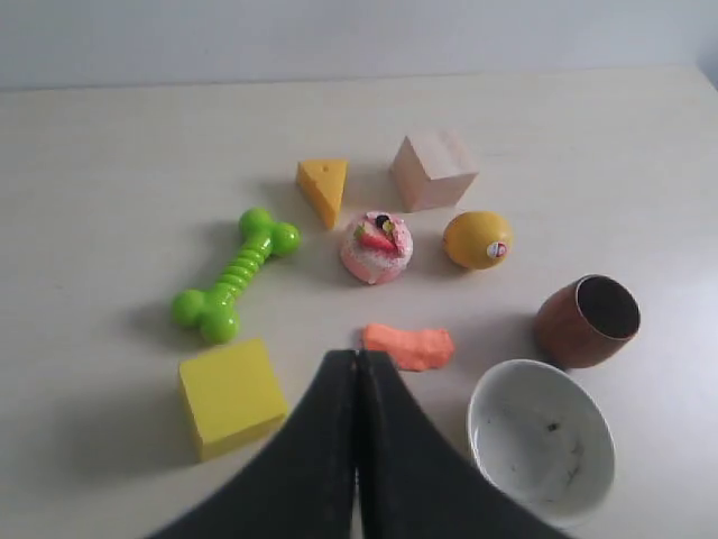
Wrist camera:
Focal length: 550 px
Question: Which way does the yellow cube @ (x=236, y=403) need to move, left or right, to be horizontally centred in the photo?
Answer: right

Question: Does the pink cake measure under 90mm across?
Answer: yes

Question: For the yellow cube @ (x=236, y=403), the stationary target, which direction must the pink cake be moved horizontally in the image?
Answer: left

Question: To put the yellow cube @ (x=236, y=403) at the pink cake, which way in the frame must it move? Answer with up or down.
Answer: up

